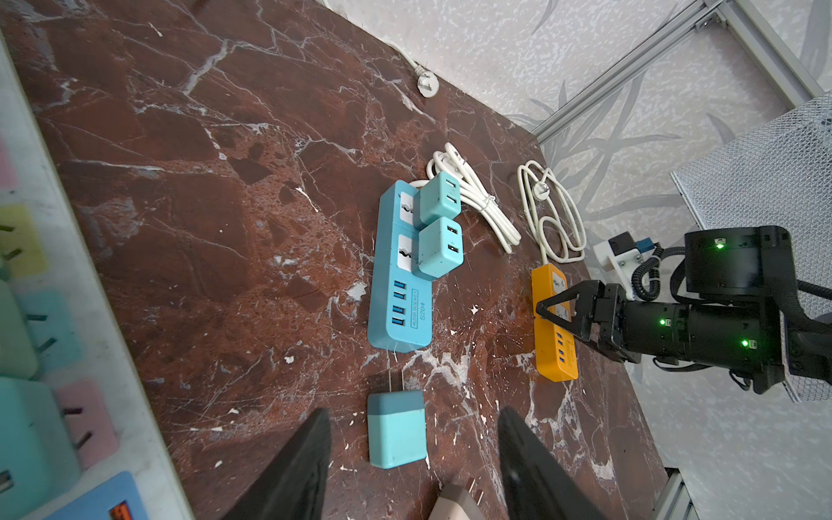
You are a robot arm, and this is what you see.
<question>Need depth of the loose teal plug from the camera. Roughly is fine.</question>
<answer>~22 cm</answer>
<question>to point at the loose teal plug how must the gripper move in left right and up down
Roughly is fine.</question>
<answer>1 cm left, 12 cm down</answer>
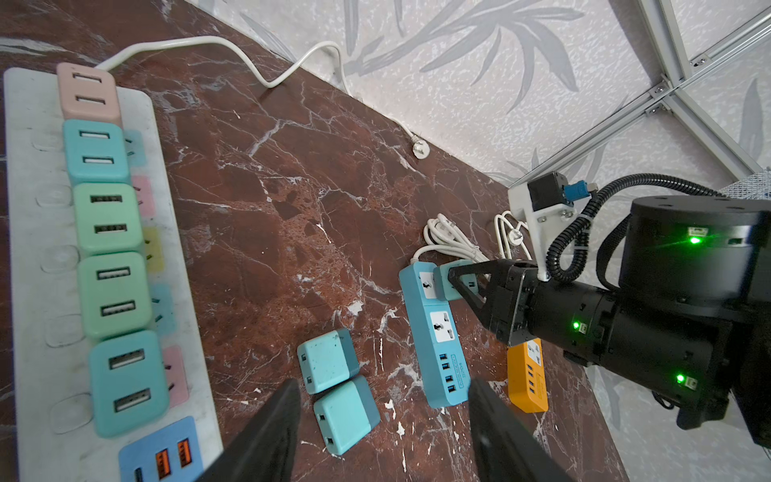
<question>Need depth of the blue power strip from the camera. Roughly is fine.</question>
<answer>~31 cm</answer>
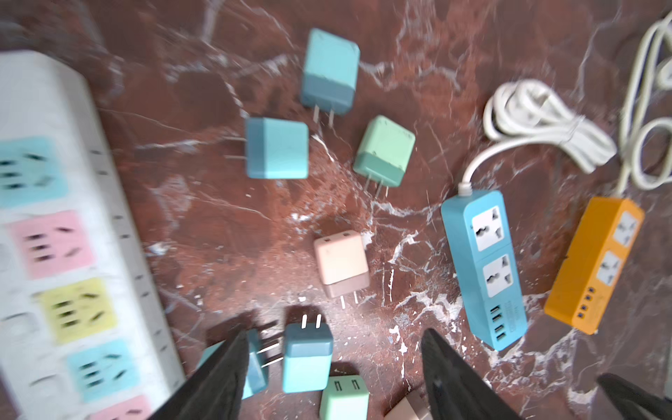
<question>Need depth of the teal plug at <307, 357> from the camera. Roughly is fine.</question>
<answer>~20 cm</answer>
